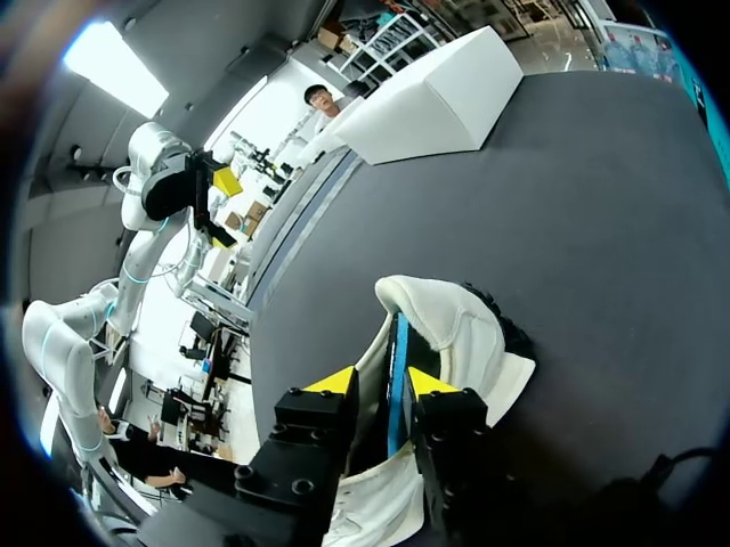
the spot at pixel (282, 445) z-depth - 2.4 inches
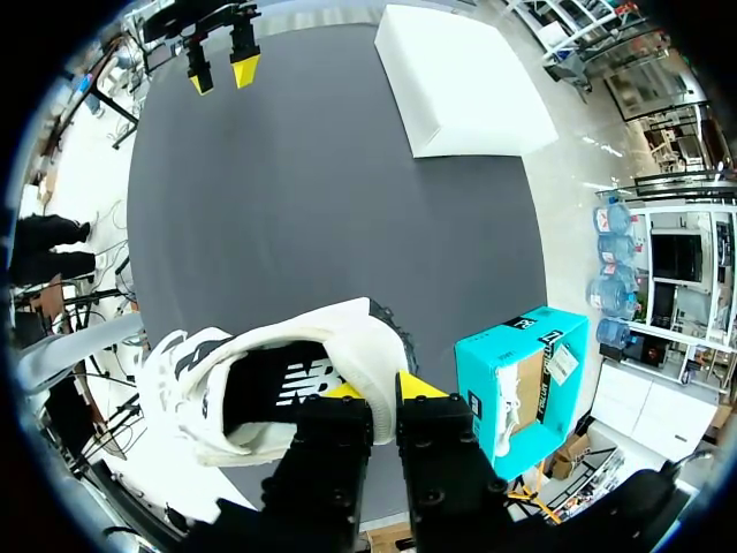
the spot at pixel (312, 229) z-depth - 16.0 inches
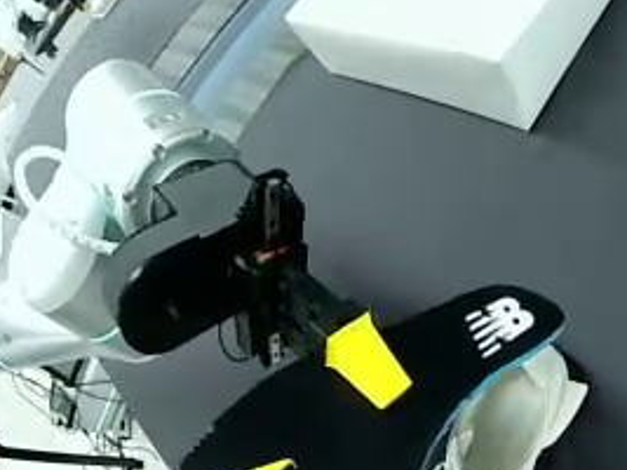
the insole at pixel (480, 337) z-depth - 9.7 inches
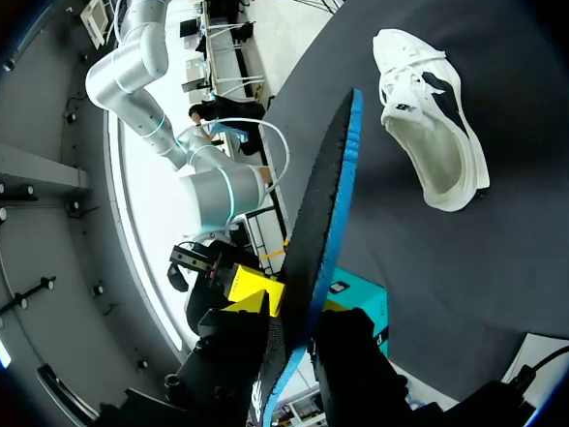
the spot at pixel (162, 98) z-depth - 106.7 inches
